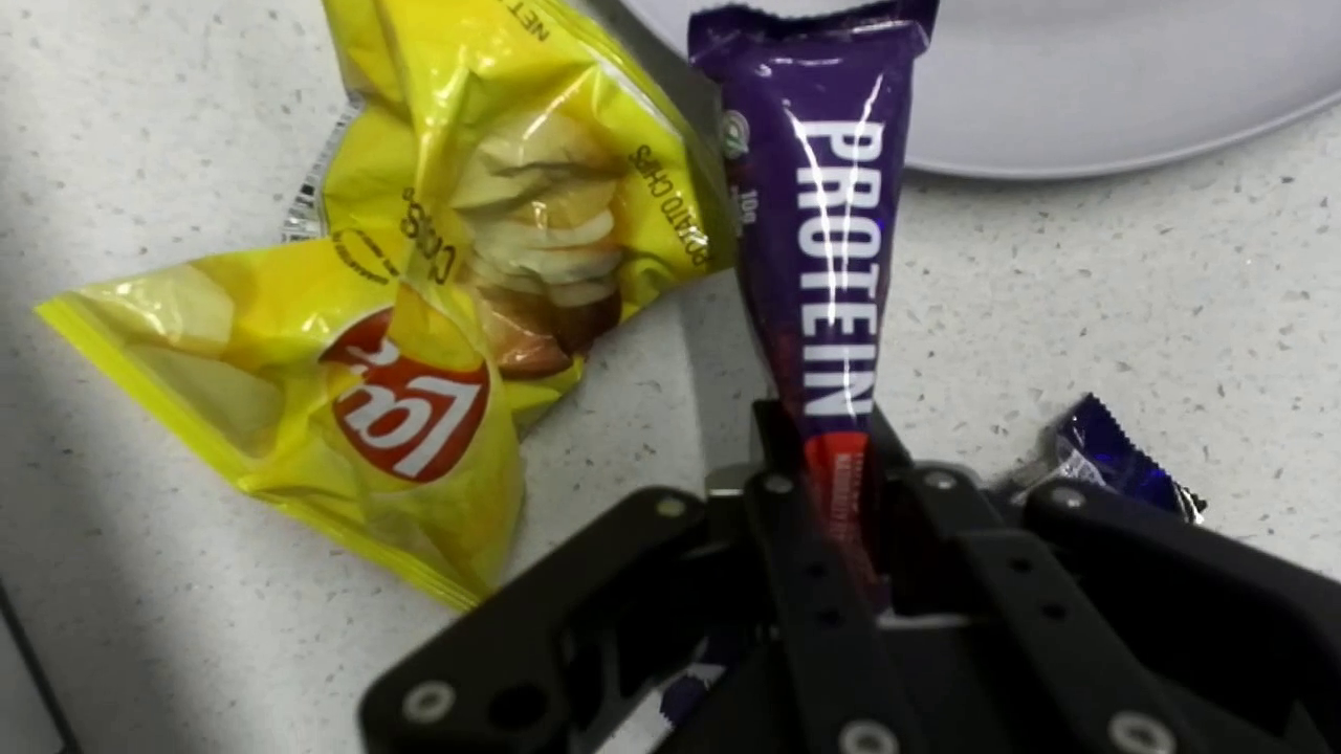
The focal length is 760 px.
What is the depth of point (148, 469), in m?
0.25
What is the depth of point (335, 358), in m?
0.18
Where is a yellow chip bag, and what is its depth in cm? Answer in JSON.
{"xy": [347, 357], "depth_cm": 17.6}
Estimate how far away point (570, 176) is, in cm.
17.8
